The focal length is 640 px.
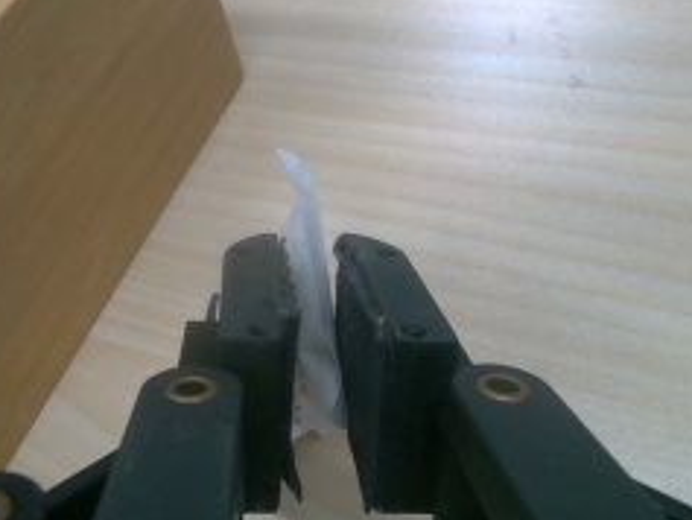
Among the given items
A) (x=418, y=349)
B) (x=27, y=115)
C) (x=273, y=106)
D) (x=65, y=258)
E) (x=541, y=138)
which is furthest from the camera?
(x=273, y=106)

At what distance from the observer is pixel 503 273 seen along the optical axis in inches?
6.04

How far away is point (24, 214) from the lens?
0.126 m

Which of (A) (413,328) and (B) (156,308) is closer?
(A) (413,328)

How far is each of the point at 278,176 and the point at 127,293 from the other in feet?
0.174

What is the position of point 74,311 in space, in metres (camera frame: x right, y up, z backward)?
(-0.067, -0.013, -0.148)

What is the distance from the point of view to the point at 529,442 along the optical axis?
2.52 inches

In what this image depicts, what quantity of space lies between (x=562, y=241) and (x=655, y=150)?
0.036 meters

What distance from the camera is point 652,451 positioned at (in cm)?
13.0

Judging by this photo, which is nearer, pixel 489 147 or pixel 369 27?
pixel 489 147

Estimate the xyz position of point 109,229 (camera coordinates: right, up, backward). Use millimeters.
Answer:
(-60, 8, -154)

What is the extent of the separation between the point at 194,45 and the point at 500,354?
11.2 cm

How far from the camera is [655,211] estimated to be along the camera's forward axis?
0.518ft

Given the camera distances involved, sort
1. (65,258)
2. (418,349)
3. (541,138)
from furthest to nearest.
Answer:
(541,138)
(65,258)
(418,349)

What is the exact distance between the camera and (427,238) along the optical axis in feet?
0.528

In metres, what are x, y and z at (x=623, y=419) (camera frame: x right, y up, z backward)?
(0.053, -0.031, -0.133)

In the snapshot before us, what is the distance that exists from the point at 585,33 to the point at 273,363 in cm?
16.1

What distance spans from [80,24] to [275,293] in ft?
0.276

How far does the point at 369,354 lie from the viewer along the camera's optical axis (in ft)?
0.267

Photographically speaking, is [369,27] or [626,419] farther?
[369,27]

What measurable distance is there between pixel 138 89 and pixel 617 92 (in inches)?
4.96

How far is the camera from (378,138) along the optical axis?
18.1 cm

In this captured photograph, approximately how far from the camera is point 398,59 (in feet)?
0.650
